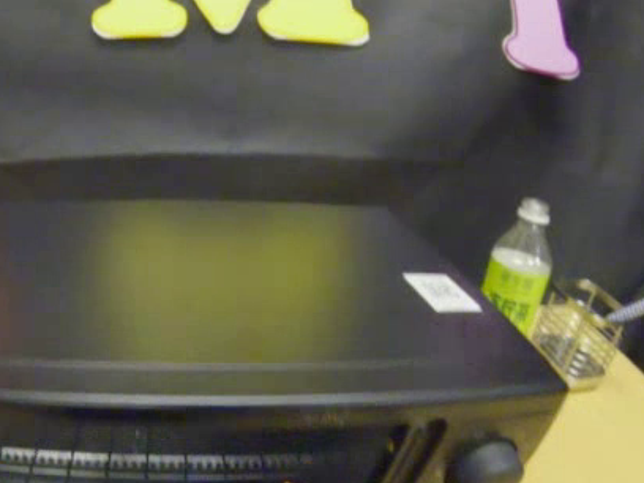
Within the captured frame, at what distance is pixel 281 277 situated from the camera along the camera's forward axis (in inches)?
9.69

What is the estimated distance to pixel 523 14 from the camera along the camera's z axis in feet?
2.263

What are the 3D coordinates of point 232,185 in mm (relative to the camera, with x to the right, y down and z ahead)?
(-105, -79, 621)

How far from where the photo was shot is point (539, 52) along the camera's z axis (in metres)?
0.712

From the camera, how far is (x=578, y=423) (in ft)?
1.433

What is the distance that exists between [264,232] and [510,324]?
0.494ft

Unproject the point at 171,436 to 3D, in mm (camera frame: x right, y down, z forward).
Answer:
(-46, 72, 151)

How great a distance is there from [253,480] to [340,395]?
169 millimetres

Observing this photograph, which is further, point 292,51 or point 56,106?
point 292,51

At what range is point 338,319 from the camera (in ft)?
0.700

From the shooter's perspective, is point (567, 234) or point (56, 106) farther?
point (567, 234)

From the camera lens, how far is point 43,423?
139 millimetres

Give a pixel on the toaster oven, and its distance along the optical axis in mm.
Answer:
(175, 348), 175 mm

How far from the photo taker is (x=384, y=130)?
0.669 m

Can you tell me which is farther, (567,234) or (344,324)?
(567,234)

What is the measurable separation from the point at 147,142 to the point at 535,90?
1.910 ft

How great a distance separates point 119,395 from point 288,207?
0.230 meters

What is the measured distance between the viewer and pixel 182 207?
13.15 inches
